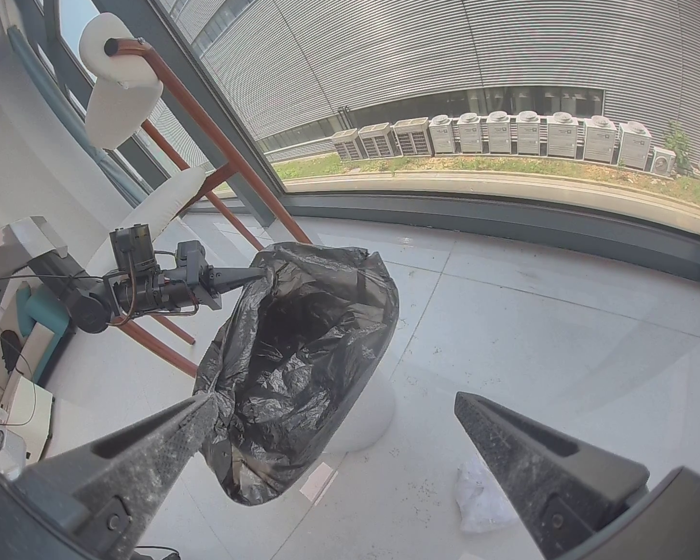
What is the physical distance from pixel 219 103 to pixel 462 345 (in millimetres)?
1087

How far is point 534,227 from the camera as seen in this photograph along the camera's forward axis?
471mm

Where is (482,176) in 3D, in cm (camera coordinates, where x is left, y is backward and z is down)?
(-32.4, -54.2, -24.9)

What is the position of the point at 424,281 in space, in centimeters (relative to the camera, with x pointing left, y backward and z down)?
(-17.5, -58.0, 0.5)

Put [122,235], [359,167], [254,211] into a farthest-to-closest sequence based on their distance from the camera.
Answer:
[254,211] > [359,167] > [122,235]

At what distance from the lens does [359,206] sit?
0.766 metres

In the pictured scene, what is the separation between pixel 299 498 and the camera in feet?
1.253

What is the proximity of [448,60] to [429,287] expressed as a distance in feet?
1.590

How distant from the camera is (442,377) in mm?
436

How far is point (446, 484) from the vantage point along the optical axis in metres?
0.322

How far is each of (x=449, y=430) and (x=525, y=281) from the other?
0.335m

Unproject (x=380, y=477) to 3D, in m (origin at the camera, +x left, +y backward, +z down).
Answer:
(-0.056, -0.366, 0.343)

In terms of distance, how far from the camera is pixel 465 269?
0.549 meters

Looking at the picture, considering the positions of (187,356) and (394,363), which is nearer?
(394,363)

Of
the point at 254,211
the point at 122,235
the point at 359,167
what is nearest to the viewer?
the point at 122,235

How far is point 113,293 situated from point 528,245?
781 mm

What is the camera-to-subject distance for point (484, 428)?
7.1 cm

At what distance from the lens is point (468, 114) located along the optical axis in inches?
17.46

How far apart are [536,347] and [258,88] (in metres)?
1.009

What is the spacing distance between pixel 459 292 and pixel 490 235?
177 millimetres

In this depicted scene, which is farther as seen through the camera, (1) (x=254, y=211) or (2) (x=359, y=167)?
(1) (x=254, y=211)

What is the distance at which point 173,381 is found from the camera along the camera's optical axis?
70.8cm

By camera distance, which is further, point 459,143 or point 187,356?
point 187,356
